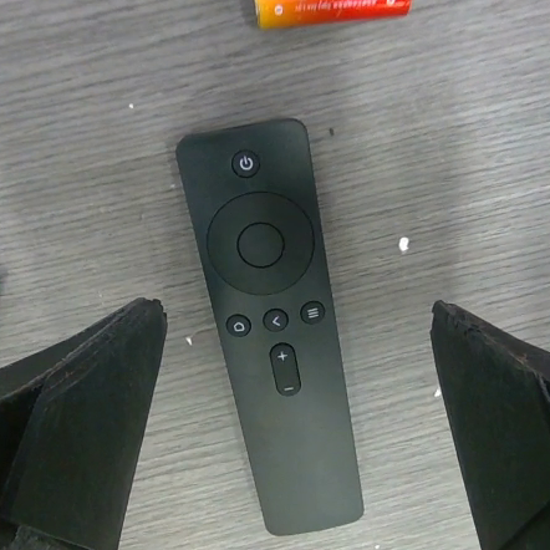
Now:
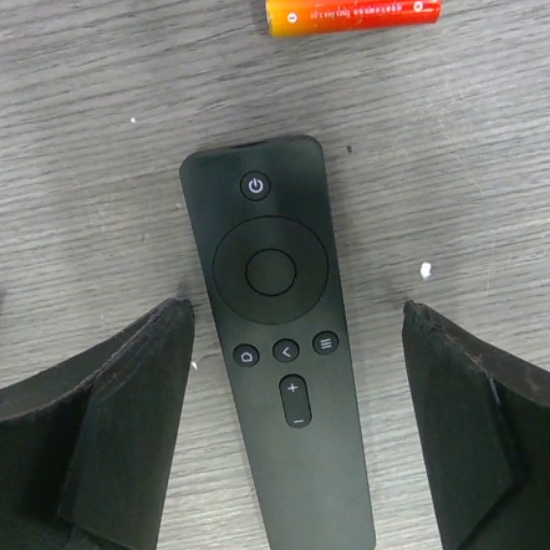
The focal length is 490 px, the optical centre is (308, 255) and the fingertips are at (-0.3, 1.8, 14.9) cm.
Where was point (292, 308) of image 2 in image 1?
[281, 279]
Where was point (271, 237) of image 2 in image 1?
[261, 211]
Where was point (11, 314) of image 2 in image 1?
[12, 294]
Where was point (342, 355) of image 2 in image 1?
[329, 324]
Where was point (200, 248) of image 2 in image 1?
[195, 224]
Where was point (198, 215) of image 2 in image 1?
[193, 193]
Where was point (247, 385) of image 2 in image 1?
[239, 354]
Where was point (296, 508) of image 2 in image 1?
[288, 477]
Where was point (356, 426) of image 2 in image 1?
[343, 396]
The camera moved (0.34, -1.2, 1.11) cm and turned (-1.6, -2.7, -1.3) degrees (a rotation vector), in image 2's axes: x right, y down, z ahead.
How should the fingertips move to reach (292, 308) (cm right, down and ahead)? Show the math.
In image 1: (281, 279)
Lens distortion: small
Corrected for the turn = (281, 279) rotated by (1.6, 2.7, 1.3) degrees = (304, 265)
Parallax in y = 265 - 308 = -43 px
Pixels from centre = 265 - 255 = 10 px
Depth = (focal length * move down - pixels from centre * move ahead) / parallax = (490 * (-1.2) - 10 * 1.11) / (-43) = (-588 - 11.1) / (-43) = -599.1 / (-43) = 13.9 cm
Right of the camera = (x - centre x) * depth / focal length = (292 - 308) * 13.9 / 490 = -0.5 cm
Down from the camera = (y - centre y) * depth / focal length = (308 - 255) * 13.9 / 490 = 1.5 cm
From the fingertips = (right, down, depth) - fingertips = (-0.5, 1.5, 13.9) - (-0.3, 1.8, 14.9) = (-0.2, -0.3, -1.0) cm
Would closing now pinch that exact spot? yes
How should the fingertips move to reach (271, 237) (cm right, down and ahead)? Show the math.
In image 1: (261, 211)
Lens distortion: small
Corrected for the turn = (261, 211) rotated by (1.6, 2.7, 1.3) degrees = (285, 197)
Parallax in y = 197 - 237 = -40 px
Pixels from centre = 197 - 255 = -58 px
Depth = (focal length * move down - pixels from centre * move ahead) / parallax = (490 * (-1.2) - (-58) * 1.11) / (-40) = (-588 - (-64.38)) / (-40) = -523.62 / (-40) = 13.1 cm
Right of the camera = (x - centre x) * depth / focal length = (271 - 308) * 13.1 / 490 = -1.0 cm
Down from the camera = (y - centre y) * depth / focal length = (237 - 255) * 13.1 / 490 = -0.5 cm
From the fingertips = (right, down, depth) - fingertips = (-1.0, -0.5, 13.1) - (-0.3, 1.8, 14.9) = (-0.7, -2.3, -1.8) cm
Would closing now pinch that exact spot? no
